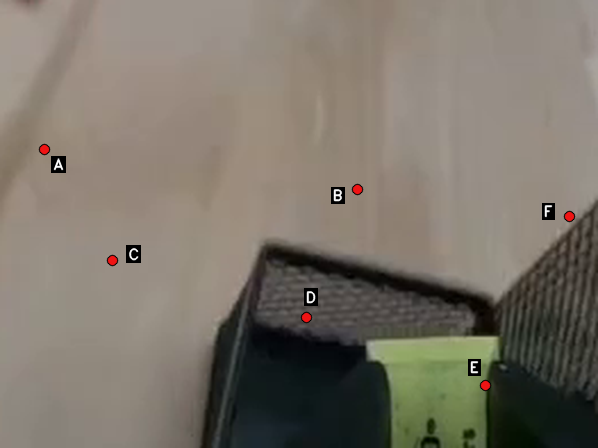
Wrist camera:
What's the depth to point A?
0.184 m.
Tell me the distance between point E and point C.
0.103 m.
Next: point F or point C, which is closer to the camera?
Point C.
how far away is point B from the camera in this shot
0.212 m.
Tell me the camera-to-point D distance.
0.168 m.
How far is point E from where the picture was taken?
0.095 m.
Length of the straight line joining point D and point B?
0.056 m.
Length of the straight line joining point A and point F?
0.160 m.
